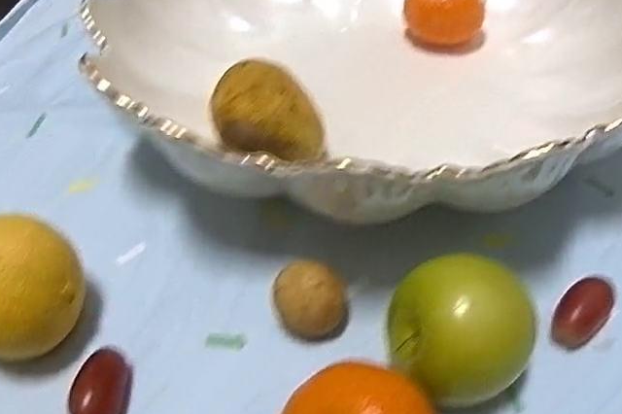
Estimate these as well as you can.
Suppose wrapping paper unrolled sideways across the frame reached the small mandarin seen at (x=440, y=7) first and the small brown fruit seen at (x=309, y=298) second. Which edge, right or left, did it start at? right
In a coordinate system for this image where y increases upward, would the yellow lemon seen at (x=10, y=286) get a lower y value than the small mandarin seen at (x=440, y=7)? yes
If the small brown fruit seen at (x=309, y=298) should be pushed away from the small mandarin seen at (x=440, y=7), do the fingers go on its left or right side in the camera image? right
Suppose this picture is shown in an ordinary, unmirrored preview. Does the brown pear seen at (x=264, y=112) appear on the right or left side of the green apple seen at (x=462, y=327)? left
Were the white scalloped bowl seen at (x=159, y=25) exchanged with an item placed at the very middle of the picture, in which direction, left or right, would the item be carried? left
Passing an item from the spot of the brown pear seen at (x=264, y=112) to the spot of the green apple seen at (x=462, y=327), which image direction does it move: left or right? right
